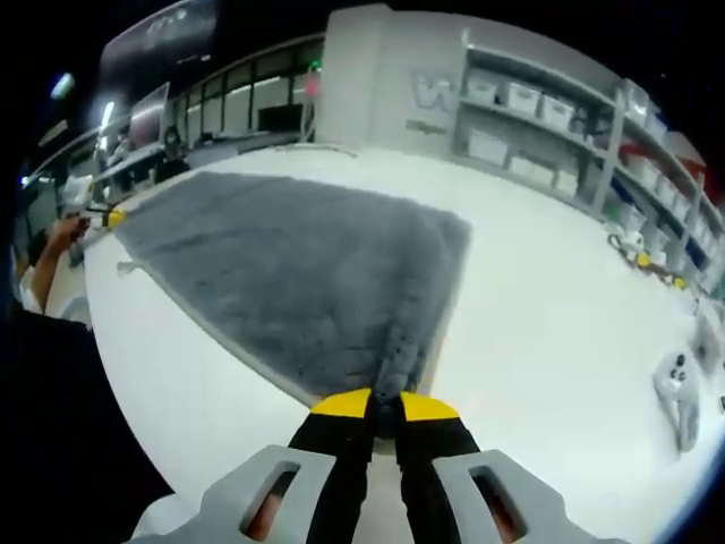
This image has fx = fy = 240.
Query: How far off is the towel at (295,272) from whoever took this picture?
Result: 19.5 cm
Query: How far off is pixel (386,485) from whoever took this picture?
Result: 8.3 cm
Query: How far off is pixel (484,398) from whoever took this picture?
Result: 12.3 cm
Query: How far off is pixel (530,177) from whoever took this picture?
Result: 180.7 cm
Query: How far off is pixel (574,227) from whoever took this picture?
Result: 49.1 cm
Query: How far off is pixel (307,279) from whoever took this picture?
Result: 19.0 cm
